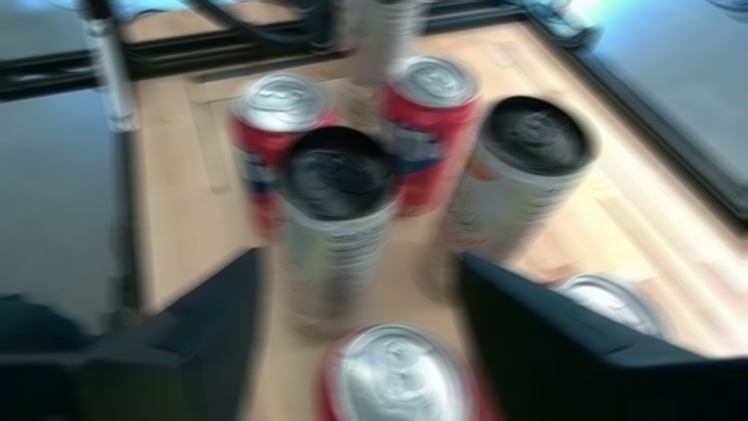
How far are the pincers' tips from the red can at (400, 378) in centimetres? 8.7
